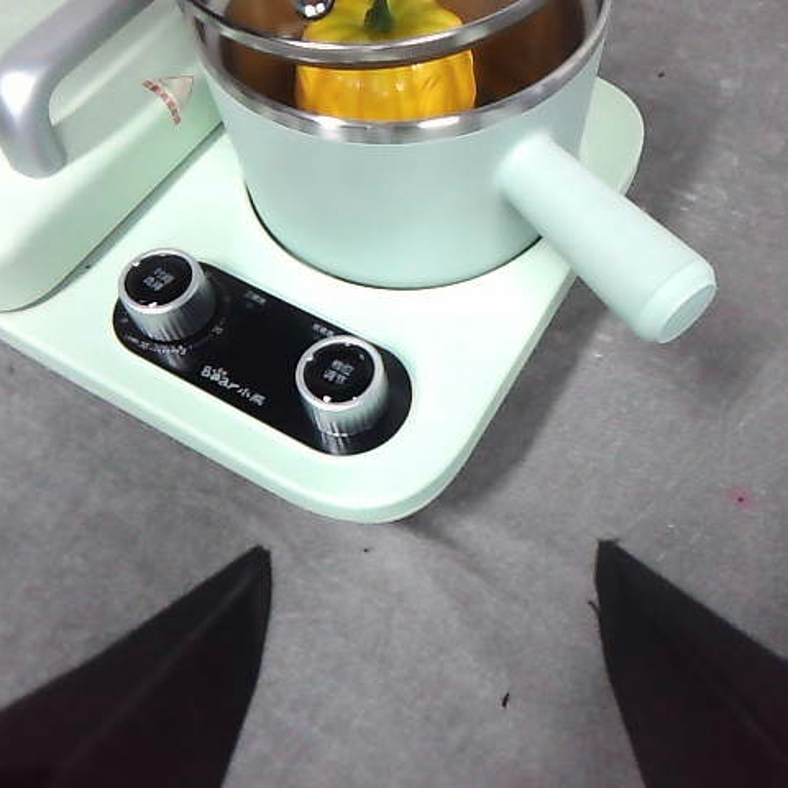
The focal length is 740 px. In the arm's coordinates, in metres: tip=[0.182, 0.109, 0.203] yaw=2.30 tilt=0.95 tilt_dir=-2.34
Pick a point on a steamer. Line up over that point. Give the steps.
Steamer: pixel (401, 189)
Going straight down, the gripper lands at: (472, 739)
Error right in the image ≈ -0.017 m
Error up in the image ≈ 0.159 m
Image right, in the arm's axes = (cos(yaw), sin(yaw)) = (cos(2.30), sin(2.30)) = (-0.666, 0.746)
Image up, in the arm's axes = (-sin(yaw), cos(yaw)) = (-0.746, -0.666)
Move = error right × image right + error up × image up = -0.017 × (-0.666, 0.746) + 0.159 × (-0.746, -0.666) = (-0.107, -0.119) m
Goal = tip + move = (0.182, 0.109) + (-0.107, -0.119) = (0.075, -0.010) m
Distance to move = √((-0.107)² + (-0.119)²) = 0.160 m
Lined up before moving (within 0.02 m)? 0.160 ≥ 0.02, so no
